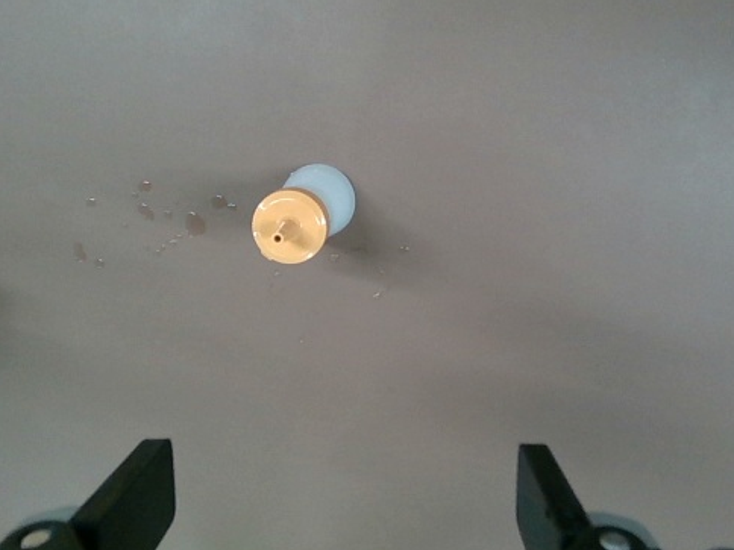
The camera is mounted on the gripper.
* **camera-to-point (323, 299) distance:** 59.6 cm
* **point (88, 184) → point (323, 299) length:** 25.7 cm
* **camera-to-point (452, 521) distance:** 64.9 cm
* **point (88, 184) range from camera:** 58.0 cm
